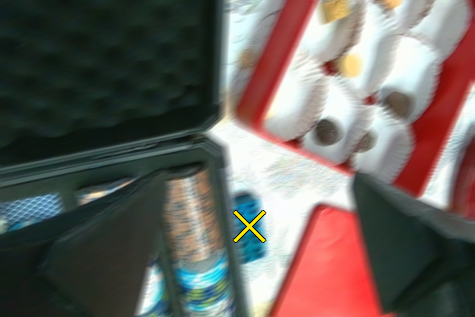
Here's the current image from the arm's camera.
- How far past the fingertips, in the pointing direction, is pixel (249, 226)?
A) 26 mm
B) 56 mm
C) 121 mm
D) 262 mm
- B
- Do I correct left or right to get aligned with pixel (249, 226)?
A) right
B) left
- B
